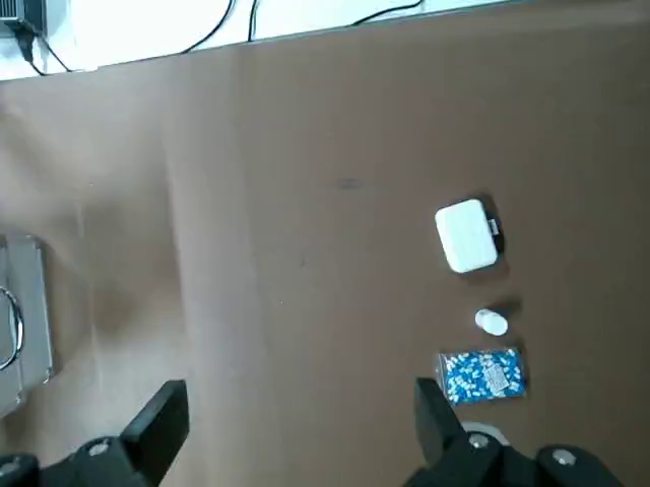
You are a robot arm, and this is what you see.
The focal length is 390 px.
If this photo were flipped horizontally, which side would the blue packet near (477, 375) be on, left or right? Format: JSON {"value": "left"}
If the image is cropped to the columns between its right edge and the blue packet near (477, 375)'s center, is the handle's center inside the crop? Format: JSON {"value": "no"}
